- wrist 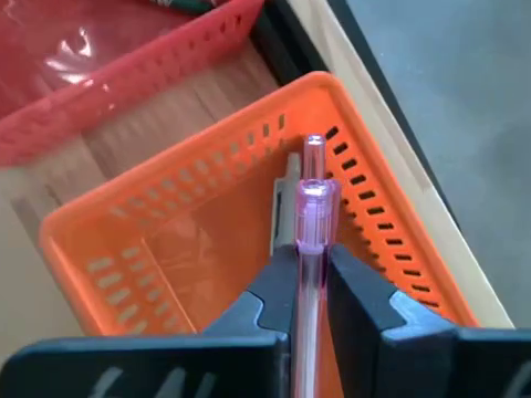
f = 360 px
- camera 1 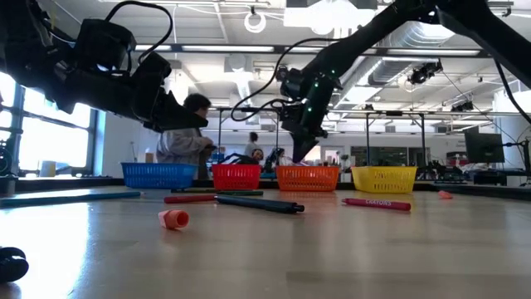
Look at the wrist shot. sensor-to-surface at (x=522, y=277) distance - 99.8 cm
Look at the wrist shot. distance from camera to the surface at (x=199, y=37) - 13.6 cm
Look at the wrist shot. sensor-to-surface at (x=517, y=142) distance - 101.6 cm
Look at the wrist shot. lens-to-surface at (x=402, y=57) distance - 100.9 cm
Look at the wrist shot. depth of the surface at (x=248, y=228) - 17.4 cm
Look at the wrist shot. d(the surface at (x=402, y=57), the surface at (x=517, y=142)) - 41.9 cm
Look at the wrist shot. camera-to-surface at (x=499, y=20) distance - 103.1 cm
